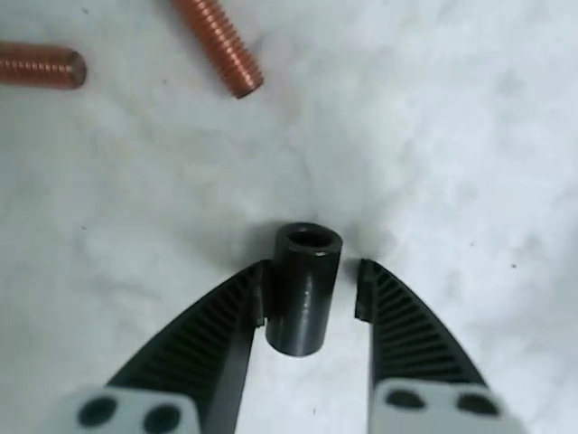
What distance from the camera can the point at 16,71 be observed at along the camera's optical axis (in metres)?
0.097

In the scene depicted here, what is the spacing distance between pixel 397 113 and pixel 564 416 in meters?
0.116

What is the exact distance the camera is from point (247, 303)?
0.106m

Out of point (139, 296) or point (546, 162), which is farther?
point (139, 296)

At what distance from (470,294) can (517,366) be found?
0.031m

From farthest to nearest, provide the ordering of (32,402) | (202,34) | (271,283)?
1. (32,402)
2. (271,283)
3. (202,34)

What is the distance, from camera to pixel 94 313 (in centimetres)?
12.9

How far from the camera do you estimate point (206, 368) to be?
88 mm

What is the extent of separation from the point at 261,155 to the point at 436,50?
0.048 m

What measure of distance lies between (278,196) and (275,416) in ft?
0.262

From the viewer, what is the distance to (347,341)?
0.128 m

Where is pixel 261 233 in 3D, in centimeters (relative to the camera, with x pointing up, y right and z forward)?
(-0.7, -0.7, 11.6)

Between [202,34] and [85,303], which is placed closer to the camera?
[202,34]

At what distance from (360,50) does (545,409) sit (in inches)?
4.99

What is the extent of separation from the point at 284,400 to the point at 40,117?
0.113 meters

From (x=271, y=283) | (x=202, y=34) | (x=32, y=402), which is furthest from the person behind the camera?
(x=32, y=402)

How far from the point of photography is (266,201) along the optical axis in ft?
0.367

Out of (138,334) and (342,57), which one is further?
(138,334)

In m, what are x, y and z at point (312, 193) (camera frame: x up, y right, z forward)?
(0.005, 0.007, 0.110)

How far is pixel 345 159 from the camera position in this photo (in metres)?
0.106

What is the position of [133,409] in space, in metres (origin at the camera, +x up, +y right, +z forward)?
(-0.036, -0.027, 0.074)

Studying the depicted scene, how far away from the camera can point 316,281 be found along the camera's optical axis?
107mm

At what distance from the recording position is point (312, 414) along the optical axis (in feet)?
0.457
